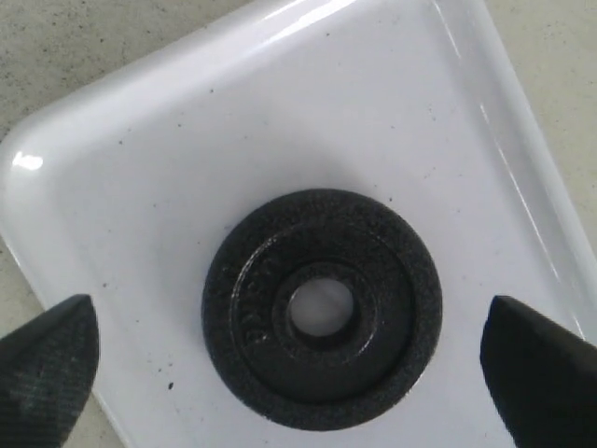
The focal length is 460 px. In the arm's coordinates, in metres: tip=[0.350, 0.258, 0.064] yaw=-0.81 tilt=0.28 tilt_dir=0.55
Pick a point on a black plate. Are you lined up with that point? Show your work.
Black plate: pixel (323, 307)
Going straight down, the gripper lands at: (285, 276)
Offset right in the image ≈ 0.017 m
Offset up in the image ≈ -0.014 m
Image right, in the arm's axes = (cos(yaw), sin(yaw)) = (cos(-0.81), sin(-0.81)) = (0.689, -0.724)
Image up, in the arm's axes = (-sin(yaw), cos(yaw)) = (0.724, 0.689)
Move = offset right · image right + offset up · image up = 0.017 · (0.689, -0.724) + (-0.014) · (0.724, 0.689) = (0.002, -0.022) m
Goal = tip + move = (0.350, 0.258) + (0.002, -0.022) = (0.352, 0.236) m
Length of the move = √(0.002² + (-0.022)²) = 0.022 m
Lined up (within 0.02 m)? 0.022 ≥ 0.02, so no
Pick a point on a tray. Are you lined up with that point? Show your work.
Tray: pixel (279, 112)
Going straight down, the gripper lands at: (285, 276)
Offset right in the image ≈ -0.002 m
Offset up in the image ≈ 0.063 m
Image right, in the arm's axes = (cos(yaw), sin(yaw)) = (cos(-0.81), sin(-0.81)) = (0.689, -0.724)
Image up, in the arm's axes = (-sin(yaw), cos(yaw)) = (0.724, 0.689)
Move = offset right · image right + offset up · image up = -0.002 · (0.689, -0.724) + 0.063 · (0.724, 0.689) = (0.044, 0.045) m
Goal = tip + move = (0.350, 0.258) + (0.044, 0.045) = (0.394, 0.303) m
Length of the move = √(0.044² + 0.045²) = 0.063 m
Lined up (within 0.02 m)? 0.063 ≥ 0.02, so no
